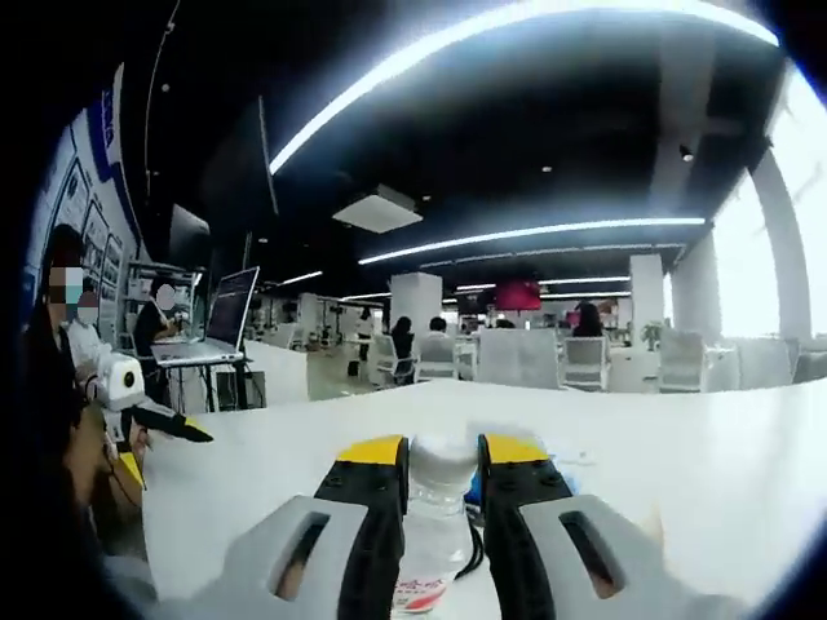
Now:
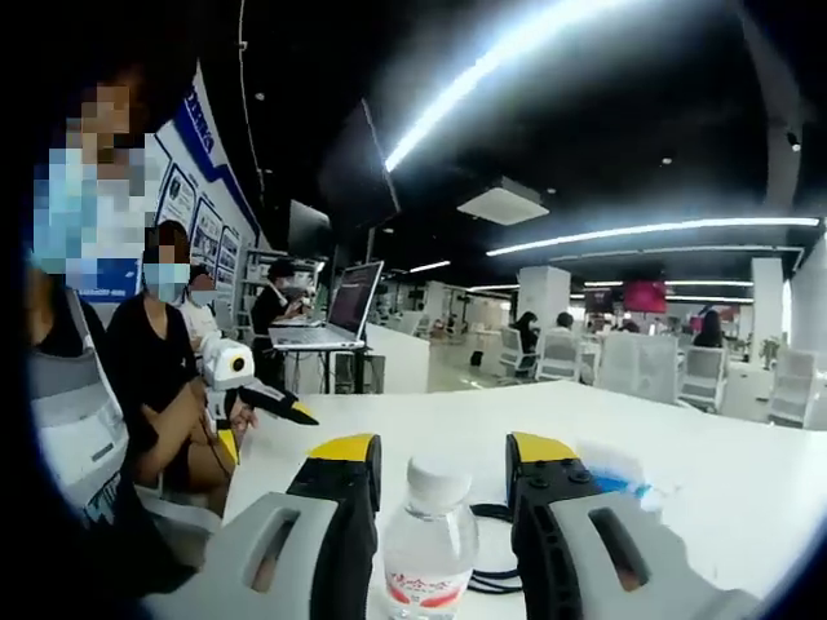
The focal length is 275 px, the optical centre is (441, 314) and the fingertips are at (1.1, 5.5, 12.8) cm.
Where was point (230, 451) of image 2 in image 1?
[135, 475]
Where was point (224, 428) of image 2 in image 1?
[124, 451]
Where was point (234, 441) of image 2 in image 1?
[136, 464]
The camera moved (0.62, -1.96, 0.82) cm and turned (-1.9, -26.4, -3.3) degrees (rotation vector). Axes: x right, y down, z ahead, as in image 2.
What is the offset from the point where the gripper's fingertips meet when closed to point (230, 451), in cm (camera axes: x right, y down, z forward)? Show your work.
In image 1: (135, 475)
Lens distortion: too large to triangulate
Depth ≈ 18.9 cm
Right of the camera ≈ -21.3 cm
Down from the camera ≈ 13.9 cm
Offset = (right, down, depth) − fingertips = (-21.3, 13.9, 18.9) − (1.1, 5.5, 12.8) = (-22.4, 8.4, 6.1) cm
Between the fingers? no
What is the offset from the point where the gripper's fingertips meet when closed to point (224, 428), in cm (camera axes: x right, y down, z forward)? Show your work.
In image 1: (124, 451)
Lens distortion: too large to triangulate
Depth ≈ 20.9 cm
Right of the camera ≈ -23.7 cm
Down from the camera ≈ 12.5 cm
Offset = (right, down, depth) − fingertips = (-23.7, 12.5, 20.9) − (1.1, 5.5, 12.8) = (-24.8, 7.0, 8.1) cm
Between the fingers? no
